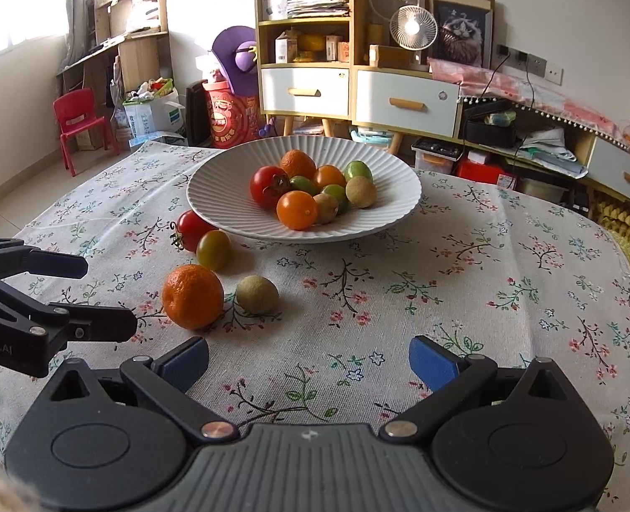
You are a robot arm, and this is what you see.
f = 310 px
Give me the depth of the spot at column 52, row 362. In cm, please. 15.3
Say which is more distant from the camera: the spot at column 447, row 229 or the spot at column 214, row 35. spot at column 214, row 35
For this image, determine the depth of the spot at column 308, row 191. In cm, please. 27.1
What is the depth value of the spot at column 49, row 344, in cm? 9.0
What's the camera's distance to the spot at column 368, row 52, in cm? 95.6
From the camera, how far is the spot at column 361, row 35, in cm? 90.9
